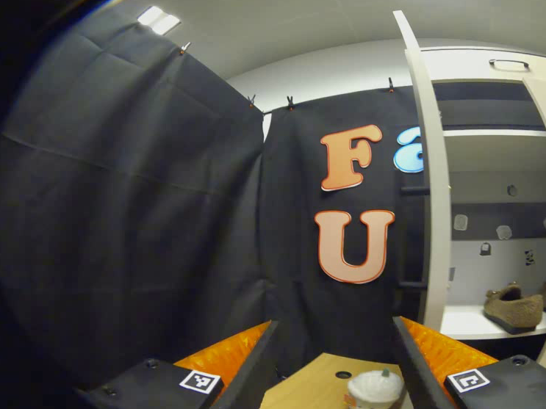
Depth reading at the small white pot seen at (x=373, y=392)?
38.3 centimeters
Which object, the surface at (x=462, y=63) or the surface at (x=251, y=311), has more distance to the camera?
the surface at (x=251, y=311)
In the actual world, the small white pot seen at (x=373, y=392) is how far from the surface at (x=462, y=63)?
99.9 centimeters
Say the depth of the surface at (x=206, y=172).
87.2 centimeters
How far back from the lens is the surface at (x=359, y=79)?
119.4 centimeters
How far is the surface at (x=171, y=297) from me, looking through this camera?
68.1 centimeters
